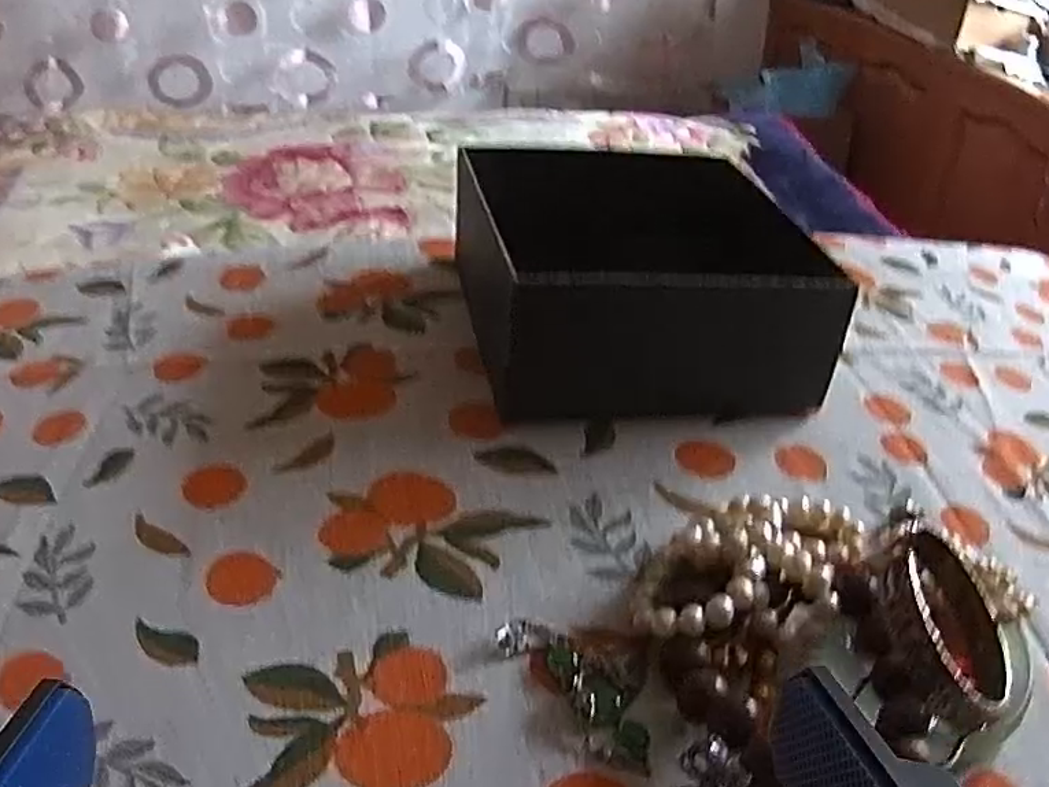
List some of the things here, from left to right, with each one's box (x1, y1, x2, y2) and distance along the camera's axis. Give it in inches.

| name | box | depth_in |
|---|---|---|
| black open box | [457, 147, 856, 421] | 10.0 |
| wooden cabinet | [847, 63, 953, 225] | 63.5 |

